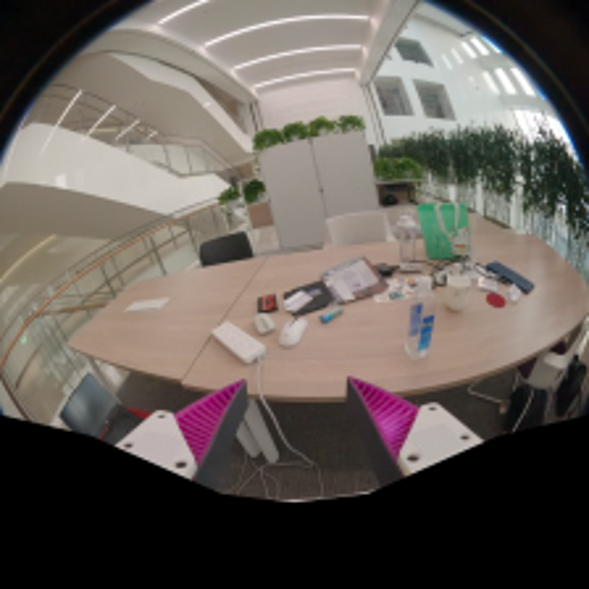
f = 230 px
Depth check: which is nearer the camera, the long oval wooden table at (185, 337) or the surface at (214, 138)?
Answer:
It's the long oval wooden table at (185, 337).
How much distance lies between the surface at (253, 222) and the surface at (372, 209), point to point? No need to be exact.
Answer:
My estimate is 1.8 m.
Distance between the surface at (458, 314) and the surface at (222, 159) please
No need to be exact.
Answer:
Roughly 7.2 m in a straight line.
